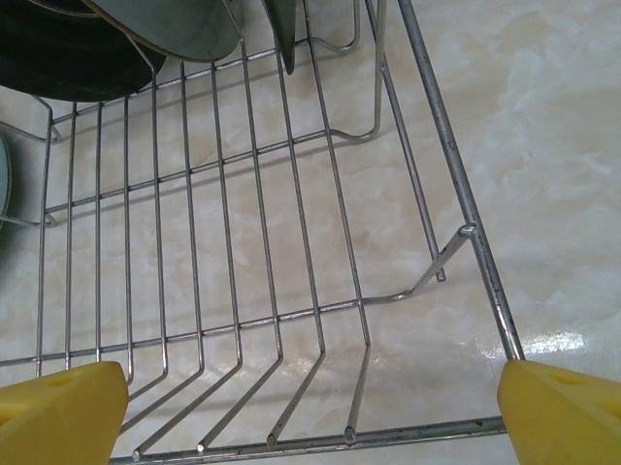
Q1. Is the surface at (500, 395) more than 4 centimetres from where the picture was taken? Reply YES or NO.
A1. YES

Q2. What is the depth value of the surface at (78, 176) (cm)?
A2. 32.8 centimetres

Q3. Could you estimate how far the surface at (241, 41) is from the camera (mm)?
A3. 301 millimetres

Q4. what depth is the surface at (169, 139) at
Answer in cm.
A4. 31.2 centimetres

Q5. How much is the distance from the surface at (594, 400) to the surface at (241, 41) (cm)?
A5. 31.5 centimetres

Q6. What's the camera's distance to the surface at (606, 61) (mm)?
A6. 237 millimetres

